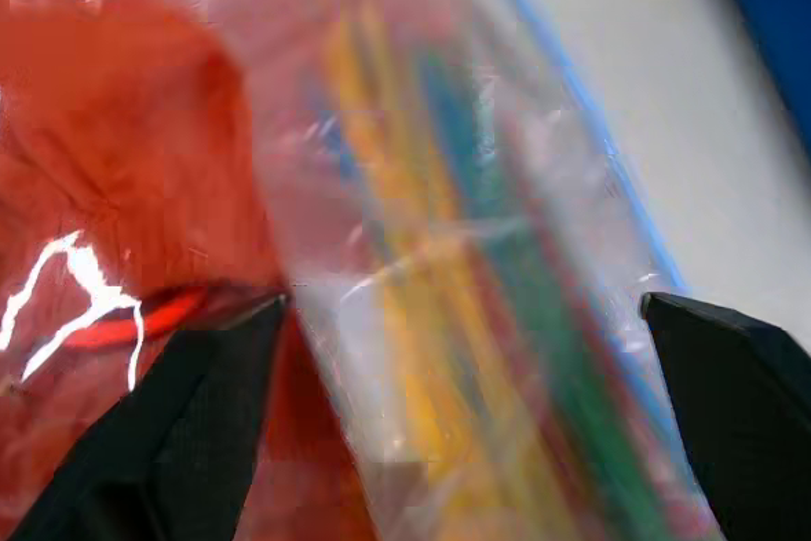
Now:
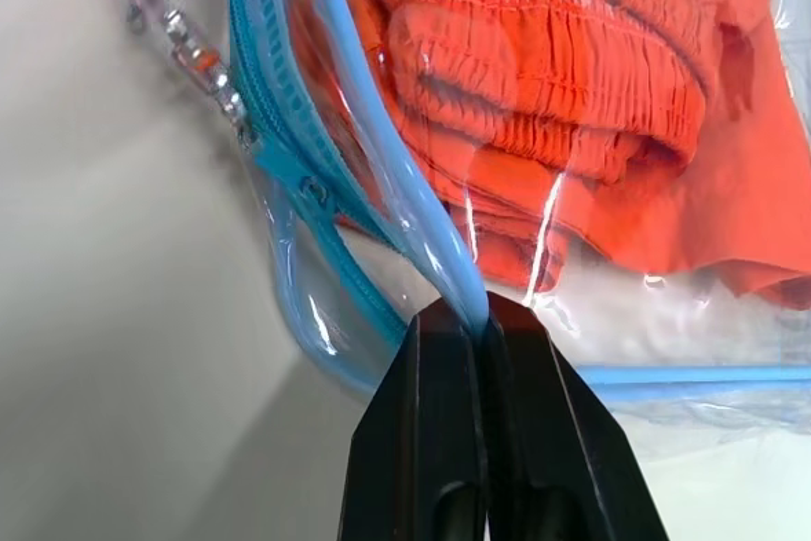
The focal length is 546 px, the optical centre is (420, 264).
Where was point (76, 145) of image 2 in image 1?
out of view
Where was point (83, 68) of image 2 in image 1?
out of view
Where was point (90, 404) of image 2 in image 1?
out of view
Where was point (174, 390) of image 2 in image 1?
out of view
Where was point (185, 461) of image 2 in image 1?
out of view
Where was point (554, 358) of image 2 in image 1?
on the gripper
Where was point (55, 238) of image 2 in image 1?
out of view
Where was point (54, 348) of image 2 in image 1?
out of view
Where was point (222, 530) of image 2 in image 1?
out of view
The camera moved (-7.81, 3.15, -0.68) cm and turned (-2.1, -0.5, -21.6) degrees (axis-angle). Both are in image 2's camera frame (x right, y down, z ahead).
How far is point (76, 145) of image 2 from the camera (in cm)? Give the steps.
Match in image 1: out of view, so can't triangulate
Depth by eye ≈ 10.2 cm
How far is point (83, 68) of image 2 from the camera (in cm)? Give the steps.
Match in image 1: out of view, so can't triangulate
Depth by eye ≈ 10.6 cm
